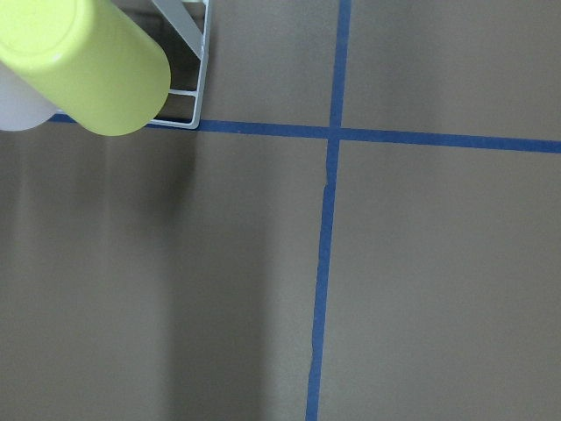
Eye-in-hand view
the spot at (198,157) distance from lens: 13.8 inches
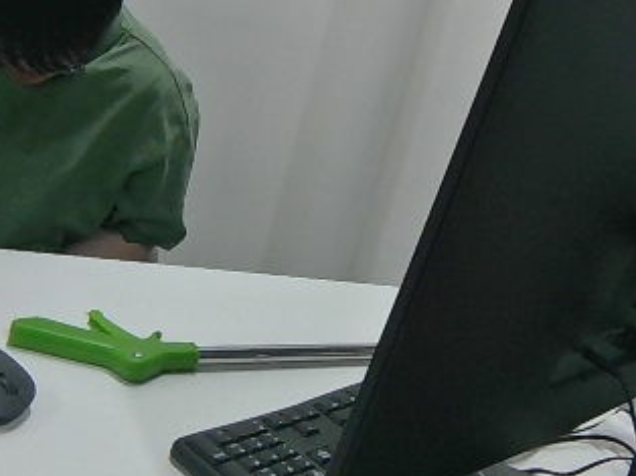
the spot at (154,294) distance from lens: 40.7 inches
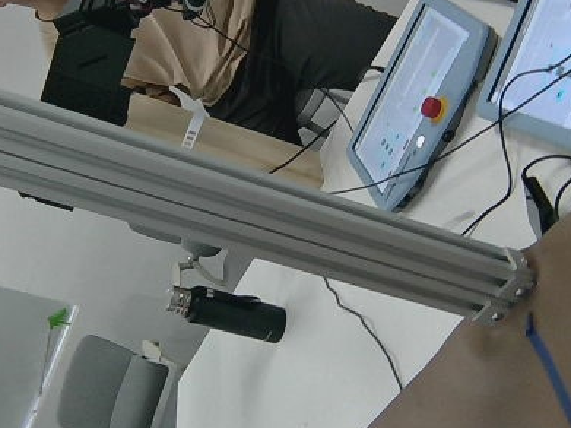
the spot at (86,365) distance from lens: 115.7 inches
